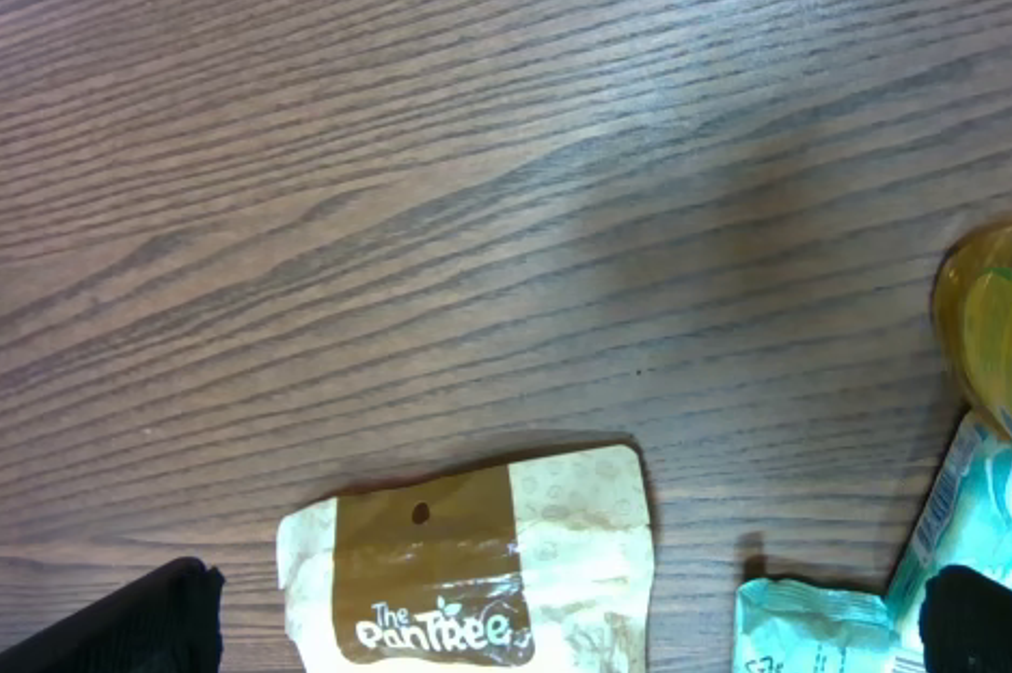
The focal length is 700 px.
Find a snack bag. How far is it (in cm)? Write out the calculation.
Location: (469, 579)
Opposite edges: (297, 642), (651, 583)
Apparent size = √((651 − 297)² + (642 − 583)²) = 359 px
Real size ≈ 12.9 cm
Depth = focal length × real size / apparent size = 700 × 12.9 / 359 = 25.2 cm
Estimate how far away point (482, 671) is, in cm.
23.6
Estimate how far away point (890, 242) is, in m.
0.204
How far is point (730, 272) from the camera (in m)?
0.216
